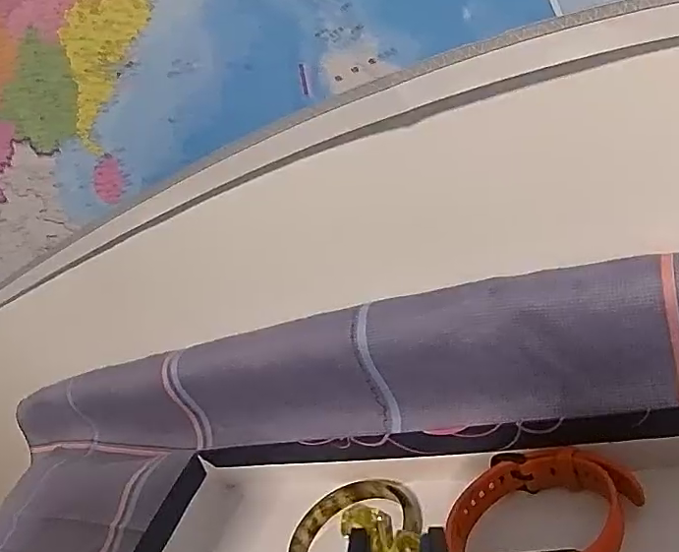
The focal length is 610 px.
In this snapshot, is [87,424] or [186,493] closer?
[186,493]

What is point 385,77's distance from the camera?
0.260 meters

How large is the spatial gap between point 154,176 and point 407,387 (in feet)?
0.641

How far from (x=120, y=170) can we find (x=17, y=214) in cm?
14.1

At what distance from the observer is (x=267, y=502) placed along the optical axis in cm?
30.0

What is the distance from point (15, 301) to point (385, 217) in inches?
15.66

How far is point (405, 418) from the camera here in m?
0.336

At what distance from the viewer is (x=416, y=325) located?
31.3 cm

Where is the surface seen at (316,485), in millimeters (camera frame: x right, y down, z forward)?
(-12, 102, 285)

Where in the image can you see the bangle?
(317, 522)

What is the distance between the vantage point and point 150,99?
0.320 m

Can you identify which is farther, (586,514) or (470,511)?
(470,511)

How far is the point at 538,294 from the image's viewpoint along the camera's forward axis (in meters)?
0.273

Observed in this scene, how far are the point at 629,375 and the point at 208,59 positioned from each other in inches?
10.11

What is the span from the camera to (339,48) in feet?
0.859

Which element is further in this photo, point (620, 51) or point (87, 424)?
point (87, 424)

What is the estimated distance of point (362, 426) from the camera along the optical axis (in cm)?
35.5

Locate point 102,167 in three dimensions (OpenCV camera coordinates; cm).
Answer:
(-15.2, -7.4, 36.6)
